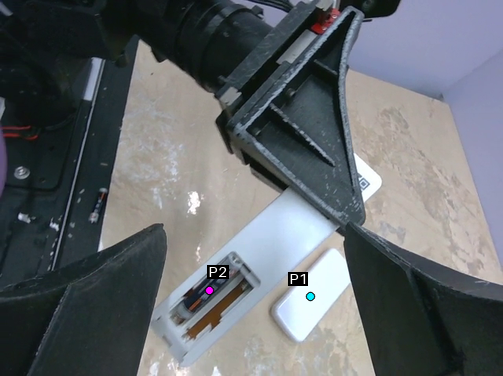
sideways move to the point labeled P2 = left: 1.0 inches
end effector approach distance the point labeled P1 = 2.7 inches
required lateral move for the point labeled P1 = right
